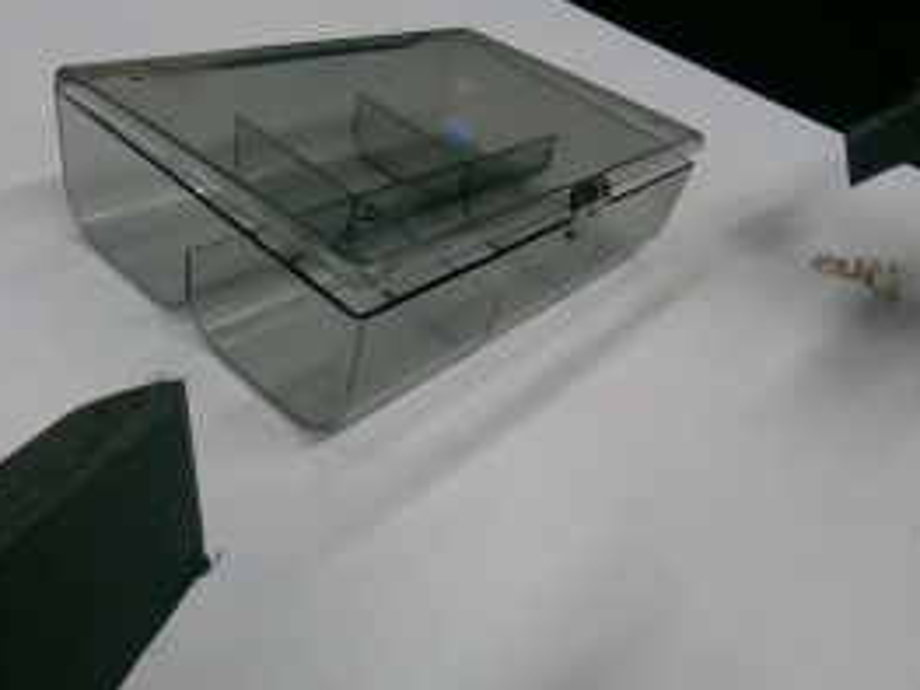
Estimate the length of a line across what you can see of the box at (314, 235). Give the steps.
True size ≈ 20.2 cm
Endpoints: (110, 256), (678, 199)
Size in the image = √((678 − 110)² + (256 − 199)²) = 571 px
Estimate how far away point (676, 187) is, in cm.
29.7
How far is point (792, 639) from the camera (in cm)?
19.2
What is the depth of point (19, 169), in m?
0.253
